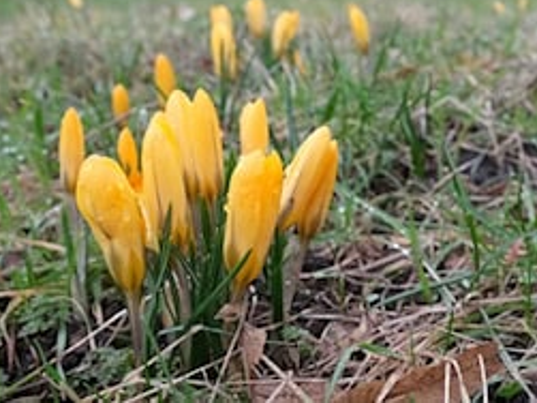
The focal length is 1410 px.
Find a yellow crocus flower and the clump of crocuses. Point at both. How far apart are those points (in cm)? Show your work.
Yellow crocus flower: at (251, 215), depth ≈ 38.0 cm
Clump of crocuses: at (193, 200), depth ≈ 39.8 cm
Offset in the image plane ≈ 1.9 cm
Depth offset = 39.8 - 38.0 = 1.8 cm
Total distance = √(offset in the image plane² + depth offset²) = √(1.9² + 1.8²) = 2.6 cm
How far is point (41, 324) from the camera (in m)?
0.441
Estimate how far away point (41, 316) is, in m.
0.448
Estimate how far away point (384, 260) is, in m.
0.493
